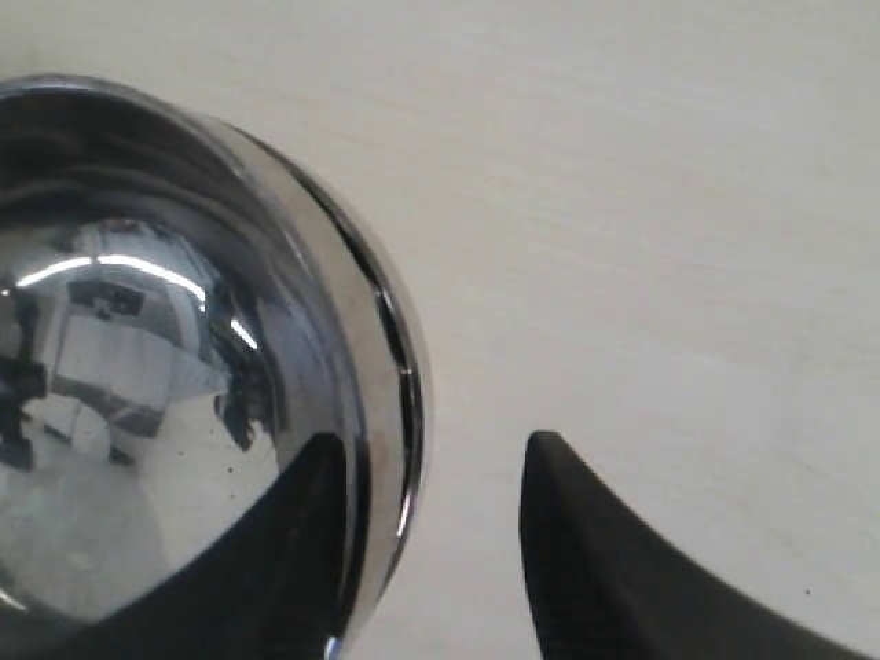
How far past the fingertips, in the pointing direction, is the plain steel bowl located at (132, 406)? Use inches. Answer in JSON.
=> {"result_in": 1.6}
Relative to my gripper, is the plain steel bowl on the left or the right? Answer in JSON.
=> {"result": "left"}
